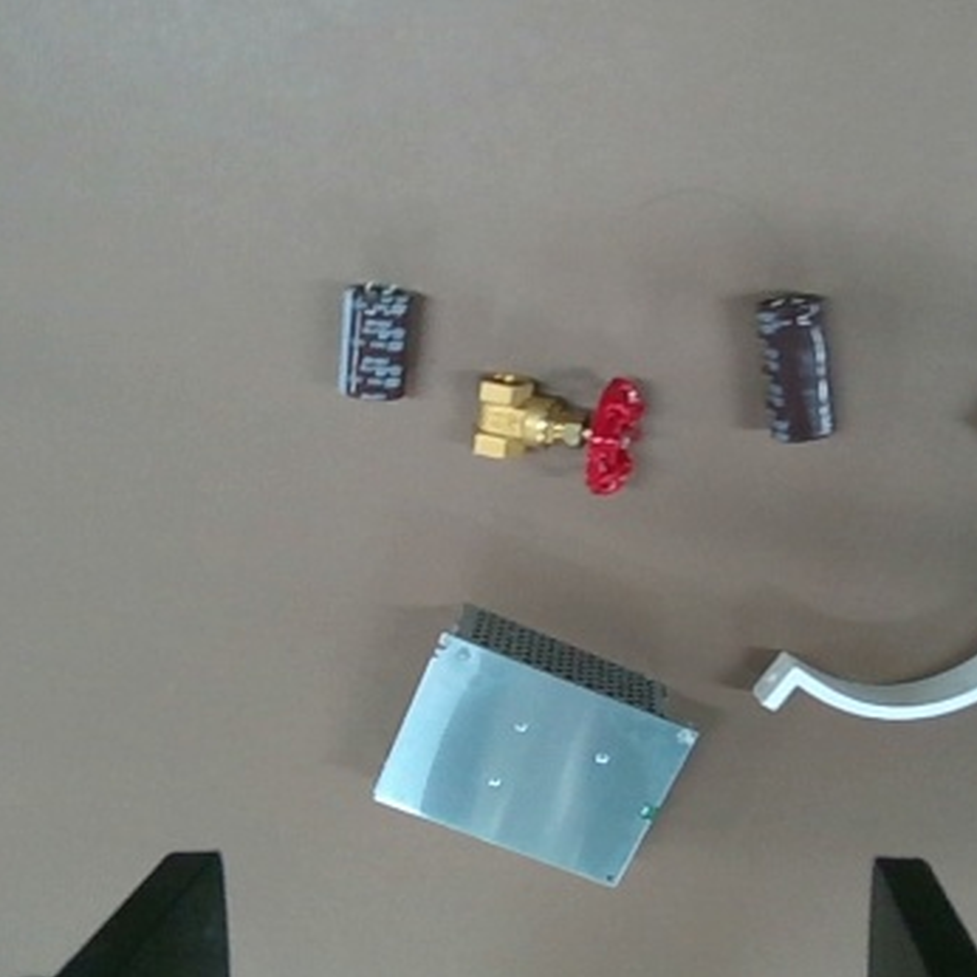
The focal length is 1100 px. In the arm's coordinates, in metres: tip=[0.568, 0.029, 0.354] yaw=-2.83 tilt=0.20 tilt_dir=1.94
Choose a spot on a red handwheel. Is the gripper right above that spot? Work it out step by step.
Red handwheel: at (622, 405)
Going straight down, the gripper lands at: (582, 434)
Gap right in the picture ~ 0.018 m
Gap up in the picture ~ 0.015 m
Picture right, in the arm's axes = (cos(yaw), sin(yaw)) = (cos(-2.83), sin(-2.83)) = (-0.952, -0.307)
Picture up, in the arm's axes = (-sin(yaw), cos(yaw)) = (0.307, -0.952)
Move = gap right * picture right + gap up * picture up = 0.018 * (-0.952, -0.307) + 0.015 * (0.307, -0.952) = (-0.013, -0.020) m
Goal = tip + move = (0.568, 0.029) + (-0.013, -0.020) = (0.555, 0.009) m
Length of the move = sqrt((-0.013)**2 + (-0.020)**2) = 0.024 m
Lined up (within 0.02 m)? 0.024 >= 0.02, so no
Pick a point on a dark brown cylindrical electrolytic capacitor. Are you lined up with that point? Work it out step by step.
Dark brown cylindrical electrolytic capacitor: at (792, 320)
Going straight down, the gripper lands at: (582, 434)
Gap right in the picture ~ 0.091 m
Gap up in the picture ~ 0.048 m
Picture right, in the arm's axes = (cos(yaw), sin(yaw)) = (cos(-2.83), sin(-2.83)) = (-0.952, -0.307)
Picture up, in the arm's axes = (-sin(yaw), cos(yaw)) = (0.307, -0.952)
Move = gap right * picture right + gap up * picture up = 0.091 * (-0.952, -0.307) + 0.048 * (0.307, -0.952) = (-0.072, -0.074) m
Goal = tip + move = (0.568, 0.029) + (-0.072, -0.074) = (0.496, -0.045) m
Length of the move = sqrt((-0.072)**2 + (-0.074)**2) = 0.103 m
Lined up (within 0.02 m)? 0.103 >= 0.02, so no
